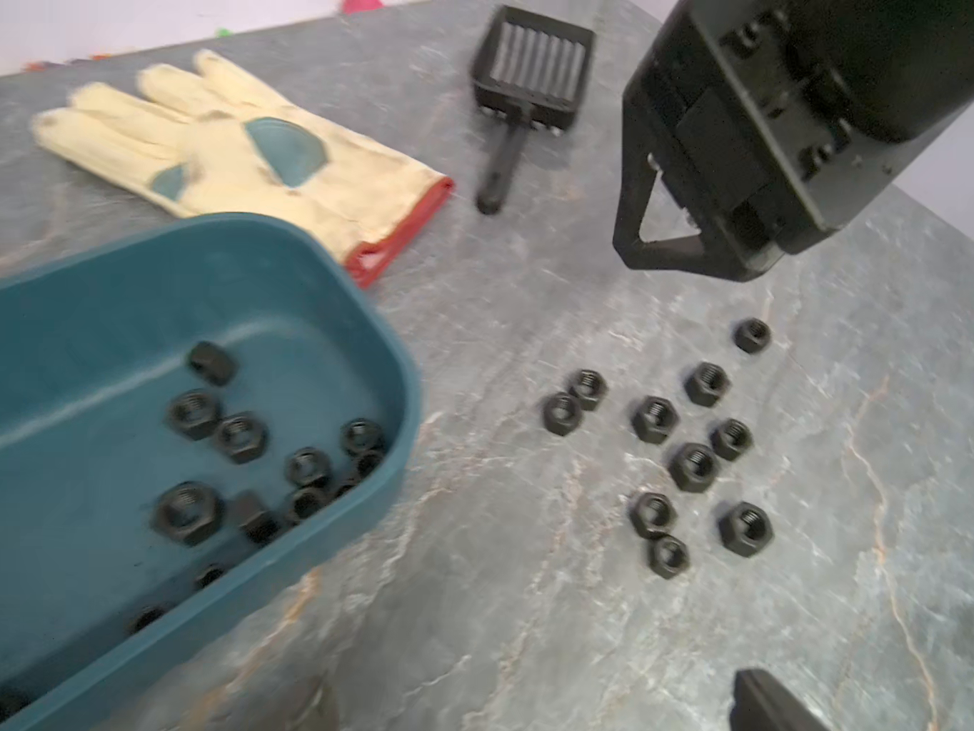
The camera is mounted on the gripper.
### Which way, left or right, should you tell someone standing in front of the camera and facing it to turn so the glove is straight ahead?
right

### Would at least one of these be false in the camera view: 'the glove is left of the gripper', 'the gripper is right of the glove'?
no

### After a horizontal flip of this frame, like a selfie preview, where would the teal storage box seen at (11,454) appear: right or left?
right

